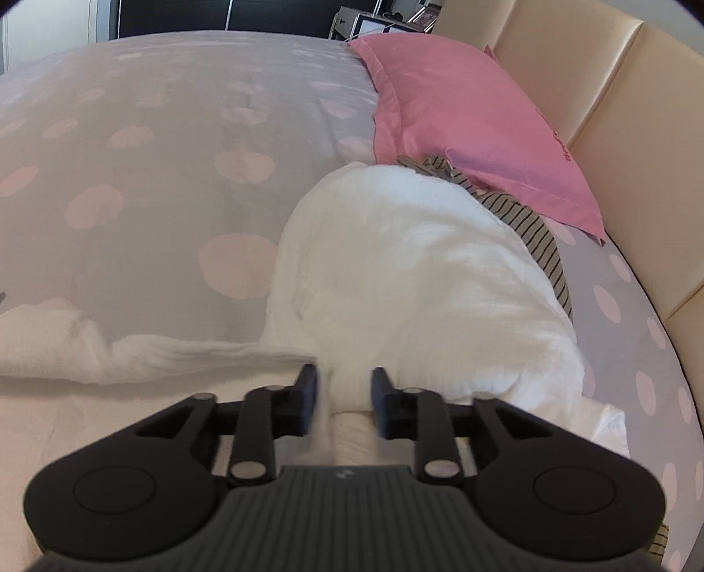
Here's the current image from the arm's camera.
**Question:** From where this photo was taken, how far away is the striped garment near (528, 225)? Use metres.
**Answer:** 0.352 m

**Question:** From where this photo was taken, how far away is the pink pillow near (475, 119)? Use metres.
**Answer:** 0.441 m

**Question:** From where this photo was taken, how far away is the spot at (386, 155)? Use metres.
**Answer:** 0.435 m

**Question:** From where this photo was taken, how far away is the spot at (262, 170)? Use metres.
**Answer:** 0.345 m

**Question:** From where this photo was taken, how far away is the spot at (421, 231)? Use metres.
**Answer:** 0.255 m

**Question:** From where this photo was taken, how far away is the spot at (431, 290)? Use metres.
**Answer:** 0.210 m

